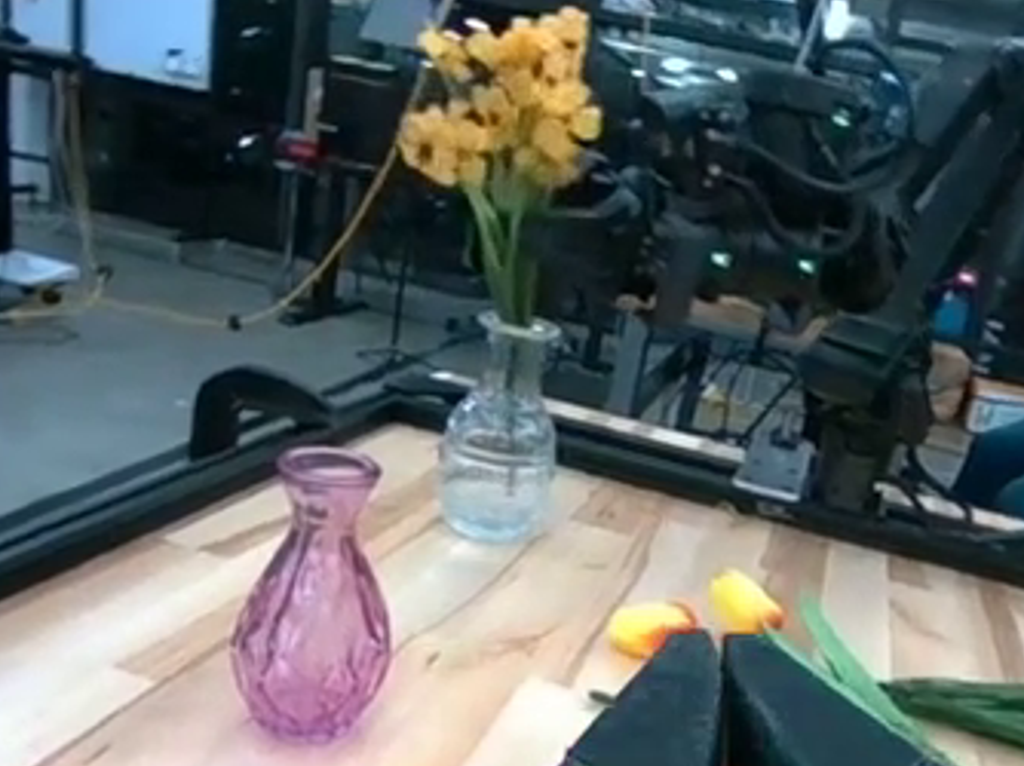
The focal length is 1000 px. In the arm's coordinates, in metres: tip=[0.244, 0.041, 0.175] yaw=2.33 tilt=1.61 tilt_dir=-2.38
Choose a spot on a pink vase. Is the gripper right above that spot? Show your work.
Pink vase: at (314, 626)
Spot straight below the gripper: below the picture
Gap right in the picture ≈ -0.100 m
Gap up in the picture ≈ 0.241 m
Picture right, in the arm's axes = (cos(yaw), sin(yaw)) = (cos(2.33), sin(2.33)) = (-0.688, 0.725)
Picture up, in the arm's axes = (-sin(yaw), cos(yaw)) = (-0.725, -0.688)
Move = gap right * picture right + gap up * picture up = -0.100 * (-0.688, 0.725) + 0.241 * (-0.725, -0.688) = (-0.106, -0.238) m
New position = tip + move = (0.244, 0.041) + (-0.106, -0.238) = (0.138, -0.197) m
Distance to move = sqrt((-0.106)^2 + (-0.238)^2) = 0.261 m
Lined up (within 0.02 m)? 0.261 >= 0.02, so no
